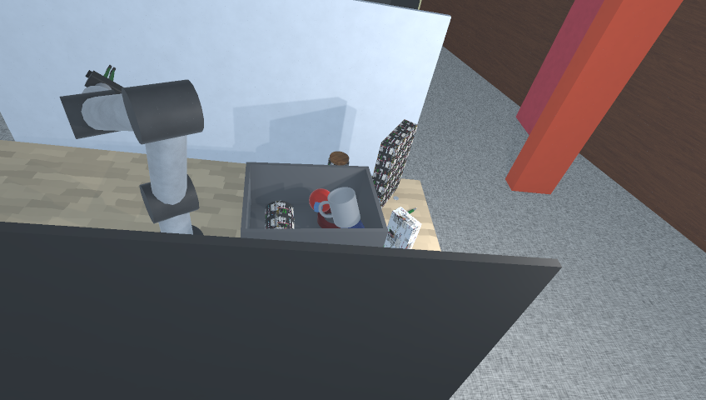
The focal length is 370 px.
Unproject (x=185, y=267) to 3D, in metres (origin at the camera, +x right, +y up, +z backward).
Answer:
(-0.292, -0.116, -0.650)

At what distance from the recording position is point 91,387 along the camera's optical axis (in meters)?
0.948

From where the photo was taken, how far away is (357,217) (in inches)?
44.45

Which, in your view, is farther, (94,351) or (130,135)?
(130,135)

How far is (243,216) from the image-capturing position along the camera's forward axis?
1006 mm

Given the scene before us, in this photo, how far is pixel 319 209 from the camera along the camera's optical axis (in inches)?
44.45

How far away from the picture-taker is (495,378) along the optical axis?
5.725ft

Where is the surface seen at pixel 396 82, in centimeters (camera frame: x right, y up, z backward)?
(18.1, 48.7, -154.5)

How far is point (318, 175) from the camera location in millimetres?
1246

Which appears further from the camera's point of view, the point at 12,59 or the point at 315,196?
the point at 12,59

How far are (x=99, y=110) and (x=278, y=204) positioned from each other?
0.481 m

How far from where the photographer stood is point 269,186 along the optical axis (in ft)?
4.082

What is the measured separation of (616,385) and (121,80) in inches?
102.87

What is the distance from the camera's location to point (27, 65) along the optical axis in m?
1.417

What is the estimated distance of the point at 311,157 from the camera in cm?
177.3

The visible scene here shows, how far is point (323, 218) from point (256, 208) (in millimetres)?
233

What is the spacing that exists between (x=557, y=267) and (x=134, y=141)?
170.5 cm

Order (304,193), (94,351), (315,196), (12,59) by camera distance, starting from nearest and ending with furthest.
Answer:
(94,351)
(315,196)
(304,193)
(12,59)

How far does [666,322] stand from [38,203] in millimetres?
3040

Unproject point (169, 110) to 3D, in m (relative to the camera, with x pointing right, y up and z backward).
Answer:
(-0.329, 0.160, -0.670)

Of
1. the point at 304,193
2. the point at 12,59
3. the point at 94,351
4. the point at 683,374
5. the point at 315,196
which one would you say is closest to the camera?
the point at 94,351

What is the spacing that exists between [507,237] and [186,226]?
2.101m

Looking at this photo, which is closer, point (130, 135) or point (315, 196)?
point (315, 196)
